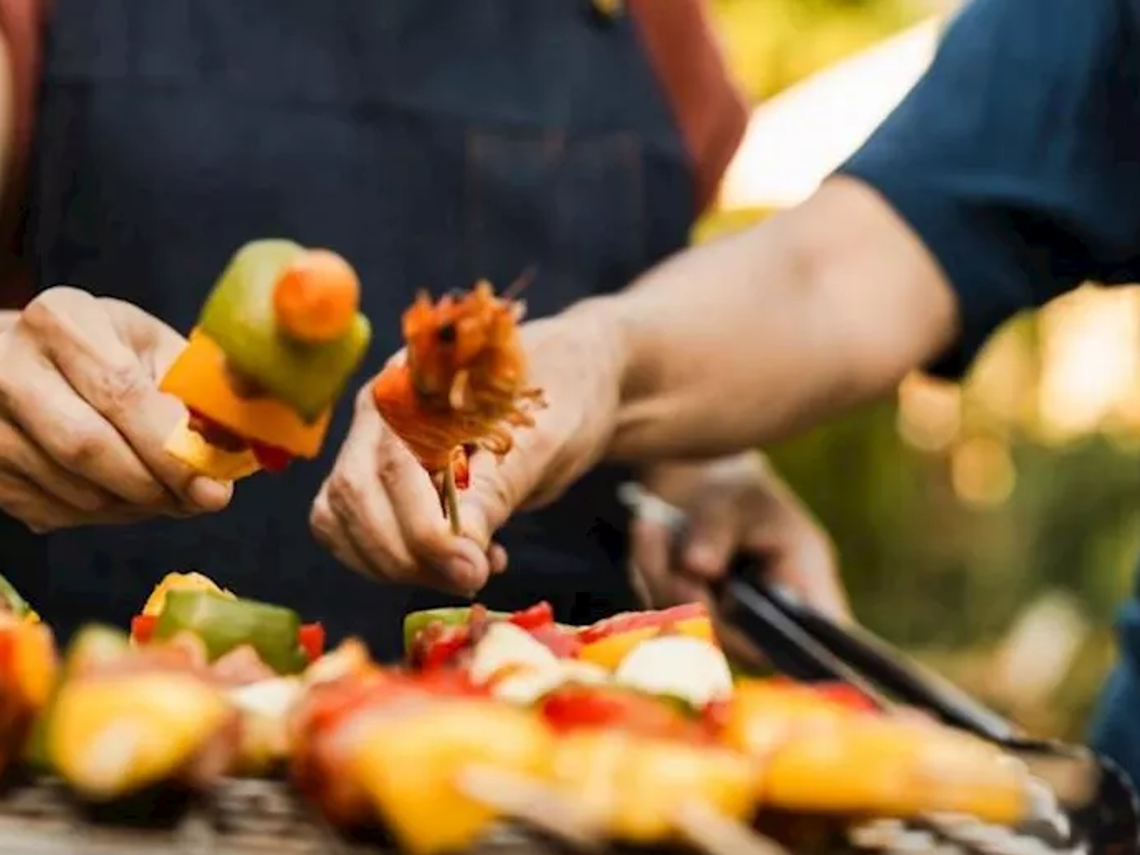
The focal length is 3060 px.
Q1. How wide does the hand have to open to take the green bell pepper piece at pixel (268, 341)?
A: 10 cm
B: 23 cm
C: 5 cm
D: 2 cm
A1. C

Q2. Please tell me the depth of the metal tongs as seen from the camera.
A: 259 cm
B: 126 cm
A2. B

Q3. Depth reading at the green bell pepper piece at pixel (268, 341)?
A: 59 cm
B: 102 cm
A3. B

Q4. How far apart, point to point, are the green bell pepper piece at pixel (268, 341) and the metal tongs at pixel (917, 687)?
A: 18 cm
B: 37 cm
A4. B

